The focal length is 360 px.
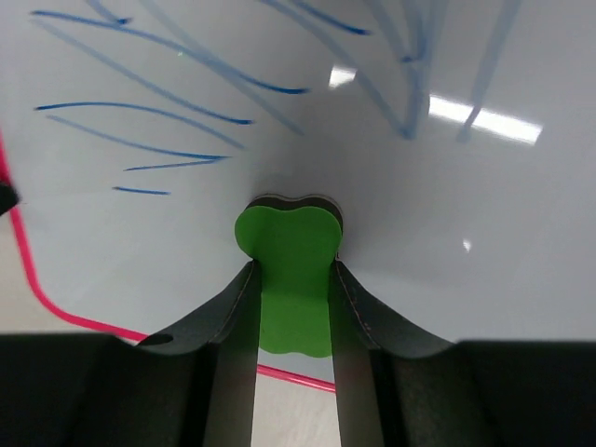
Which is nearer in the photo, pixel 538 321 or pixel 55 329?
pixel 538 321

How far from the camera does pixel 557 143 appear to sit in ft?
0.398

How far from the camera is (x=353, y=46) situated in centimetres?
12.0

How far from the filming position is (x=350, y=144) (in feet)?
0.443

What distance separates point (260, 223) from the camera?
14.3 cm

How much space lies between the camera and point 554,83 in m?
0.114

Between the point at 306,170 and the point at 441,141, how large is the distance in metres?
0.050

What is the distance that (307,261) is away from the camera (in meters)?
0.149

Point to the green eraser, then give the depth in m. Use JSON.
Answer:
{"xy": [288, 243], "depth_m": 0.146}

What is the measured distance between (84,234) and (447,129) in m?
0.171

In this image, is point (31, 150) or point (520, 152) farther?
point (31, 150)

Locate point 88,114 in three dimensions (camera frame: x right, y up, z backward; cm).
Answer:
(-8.7, 4.8, -15.0)

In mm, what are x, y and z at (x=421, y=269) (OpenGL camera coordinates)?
(51, -17, -152)

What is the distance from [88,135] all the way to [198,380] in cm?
14.2

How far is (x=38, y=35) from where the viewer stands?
0.139 m

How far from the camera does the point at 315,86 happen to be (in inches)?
5.05

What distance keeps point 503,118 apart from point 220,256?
4.96 inches

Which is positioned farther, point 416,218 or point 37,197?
point 37,197
